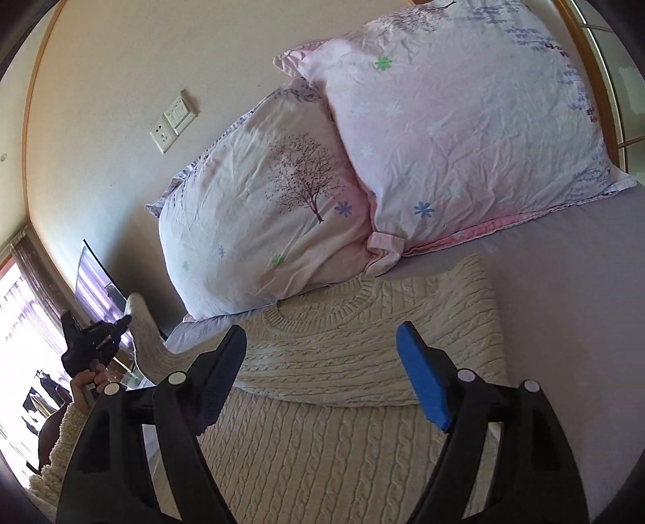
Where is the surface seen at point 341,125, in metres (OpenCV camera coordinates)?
(0.031, -0.197, 0.321)

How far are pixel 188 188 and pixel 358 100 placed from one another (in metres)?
0.385

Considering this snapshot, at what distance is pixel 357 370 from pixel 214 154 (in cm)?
42.5

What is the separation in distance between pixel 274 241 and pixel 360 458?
345mm

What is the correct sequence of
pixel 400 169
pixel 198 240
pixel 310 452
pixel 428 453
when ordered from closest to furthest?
pixel 428 453, pixel 310 452, pixel 400 169, pixel 198 240

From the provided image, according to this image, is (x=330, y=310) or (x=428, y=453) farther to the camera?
(x=330, y=310)

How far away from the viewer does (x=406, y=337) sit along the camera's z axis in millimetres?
102

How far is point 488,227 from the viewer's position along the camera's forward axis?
0.261 metres

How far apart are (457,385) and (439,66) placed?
0.972 ft

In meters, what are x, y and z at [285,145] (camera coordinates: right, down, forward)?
(-0.052, -0.178, 0.348)

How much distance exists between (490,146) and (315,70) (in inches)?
11.30

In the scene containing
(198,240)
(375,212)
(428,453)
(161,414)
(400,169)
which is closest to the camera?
(161,414)

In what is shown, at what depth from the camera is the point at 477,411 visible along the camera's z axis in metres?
0.054

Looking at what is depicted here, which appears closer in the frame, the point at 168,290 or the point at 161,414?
the point at 161,414

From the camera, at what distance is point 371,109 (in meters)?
0.269

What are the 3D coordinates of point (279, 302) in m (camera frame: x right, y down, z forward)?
(-0.076, 0.075, 0.460)

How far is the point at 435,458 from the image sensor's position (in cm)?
13.0

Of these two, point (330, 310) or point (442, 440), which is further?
point (330, 310)

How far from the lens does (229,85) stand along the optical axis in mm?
420

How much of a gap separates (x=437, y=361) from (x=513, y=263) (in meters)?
0.215

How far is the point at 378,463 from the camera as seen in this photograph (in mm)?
153

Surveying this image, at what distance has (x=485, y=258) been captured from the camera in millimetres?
244

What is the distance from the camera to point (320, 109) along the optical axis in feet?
1.093
